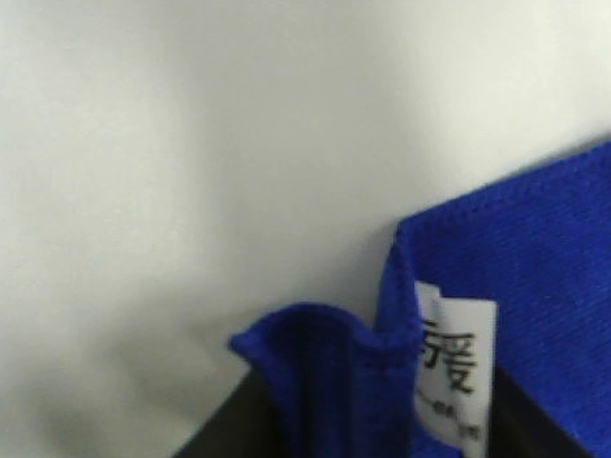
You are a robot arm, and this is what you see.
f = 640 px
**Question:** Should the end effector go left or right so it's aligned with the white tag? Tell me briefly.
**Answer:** My answer: right.

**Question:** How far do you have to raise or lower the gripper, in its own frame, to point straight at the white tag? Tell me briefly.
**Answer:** Should be 1.9 cm up.

